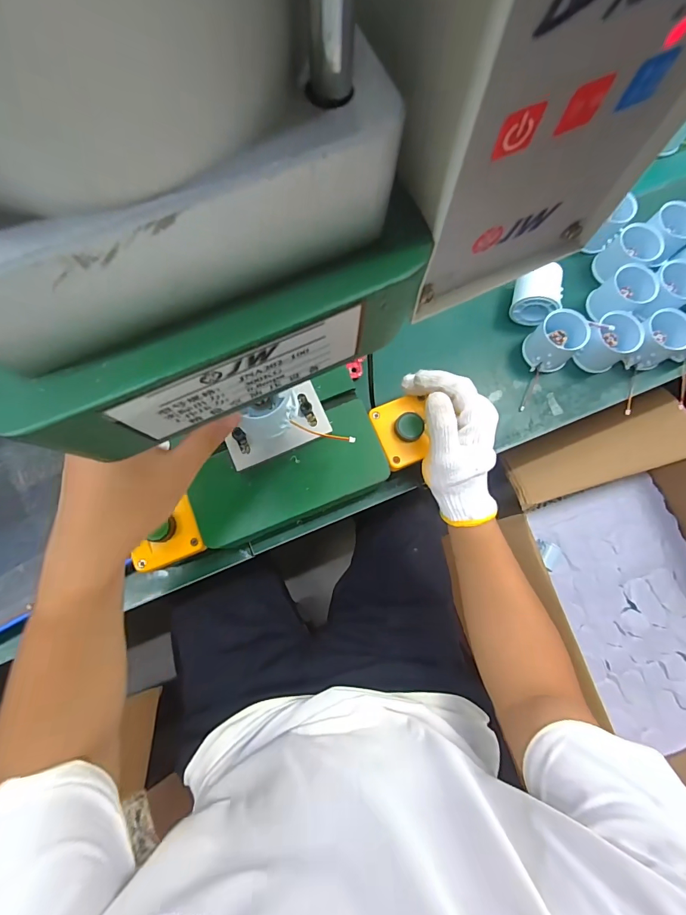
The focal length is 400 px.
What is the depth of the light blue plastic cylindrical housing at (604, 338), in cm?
46.0
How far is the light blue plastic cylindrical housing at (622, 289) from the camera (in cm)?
47.4
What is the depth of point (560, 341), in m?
0.435
